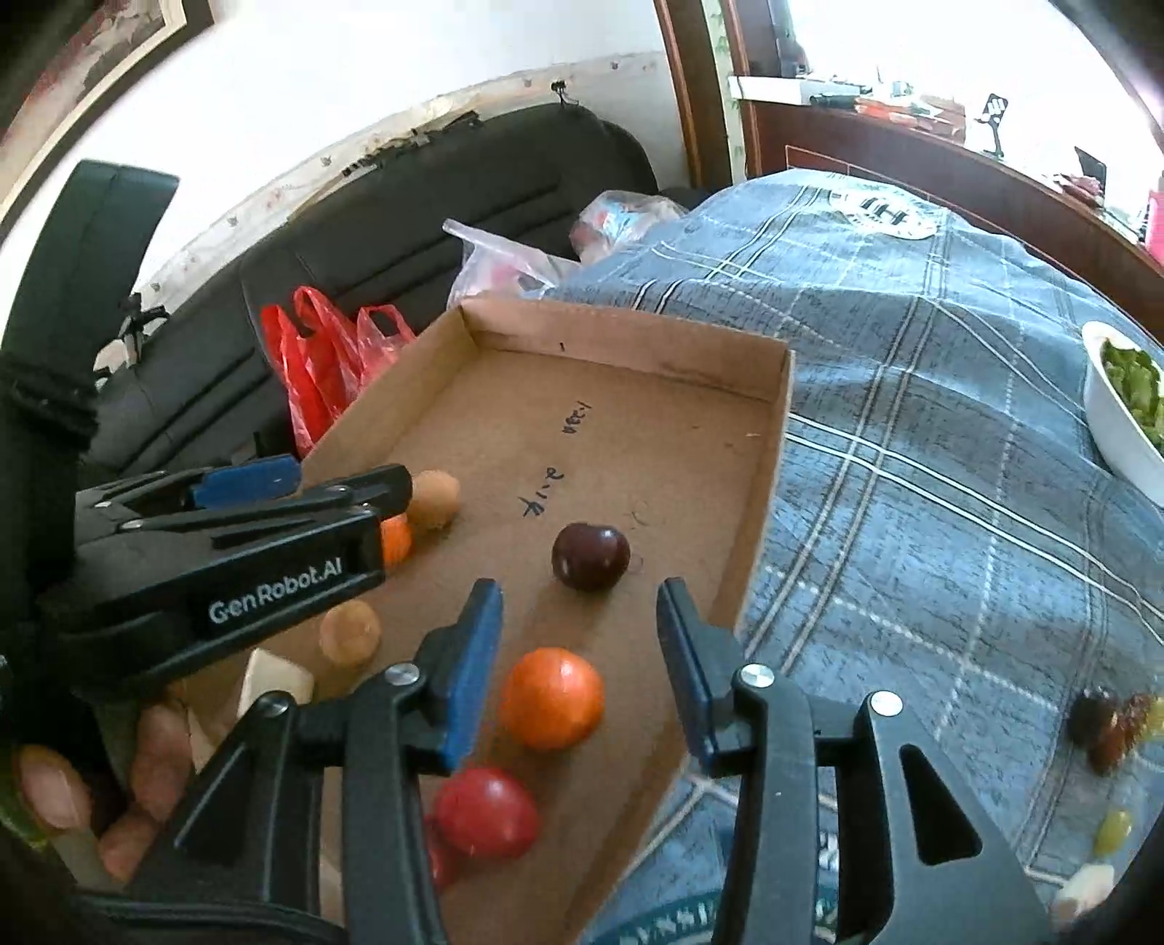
Would a robot that picked up the plum at (591, 557) and carried it to the red tomato at (486, 811) need to move it farther from the camera or closer to the camera? Answer in JSON.
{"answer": "closer"}

Is the width of the plum at (591, 557) shorter than 4.6 centimeters? Answer in JSON.
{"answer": true}

The plum at (591, 557) doesn't move. Which direction in the frame, up or down, does the red tomato at (486, 811) have to travel to reach it? Answer in JSON.
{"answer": "up"}

